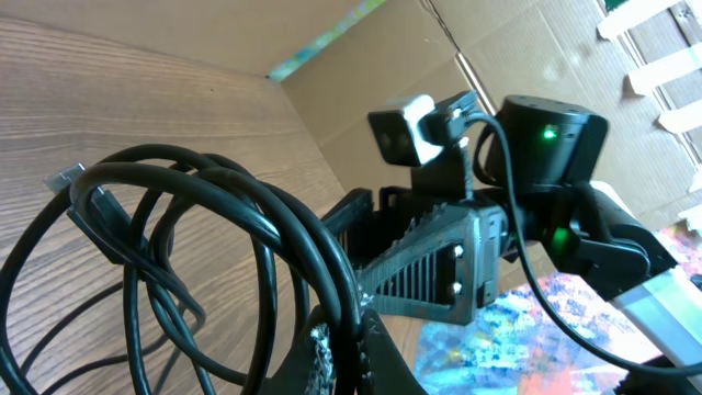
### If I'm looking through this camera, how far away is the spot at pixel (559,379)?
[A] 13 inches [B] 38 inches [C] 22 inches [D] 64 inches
[B]

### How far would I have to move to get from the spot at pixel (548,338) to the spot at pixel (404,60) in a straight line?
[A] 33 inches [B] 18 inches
[A]

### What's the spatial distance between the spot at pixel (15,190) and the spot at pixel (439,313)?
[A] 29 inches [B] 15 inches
[B]

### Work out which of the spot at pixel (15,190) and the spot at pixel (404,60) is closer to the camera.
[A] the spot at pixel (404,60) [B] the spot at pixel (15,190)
[B]

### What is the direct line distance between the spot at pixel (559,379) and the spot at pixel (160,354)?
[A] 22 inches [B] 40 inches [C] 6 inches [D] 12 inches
[B]

